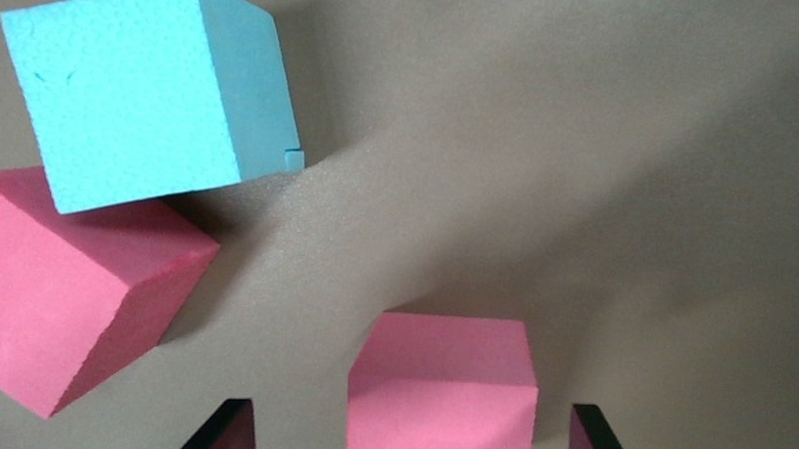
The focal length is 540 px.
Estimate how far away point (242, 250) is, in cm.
22.4
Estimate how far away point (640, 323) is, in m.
0.220
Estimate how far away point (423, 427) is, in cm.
16.9
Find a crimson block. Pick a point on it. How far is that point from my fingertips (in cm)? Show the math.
Where the fingertips would meet: pixel (413, 430), depth ≈ 16.4 cm
Crimson block: pixel (440, 444), depth ≈ 17.0 cm
Forward = object depth - fingertip depth = 17.0 - 16.4 = 0.6 cm
Right of the fingertips ≈ 0.8 cm
Down from the fingertips ≈ 0.6 cm
Total distance = sqrt(forward^2 + right^2 + down^2) = sqrt(0.6^2 + 0.8^2 + 0.6^2) = 1.2 cm
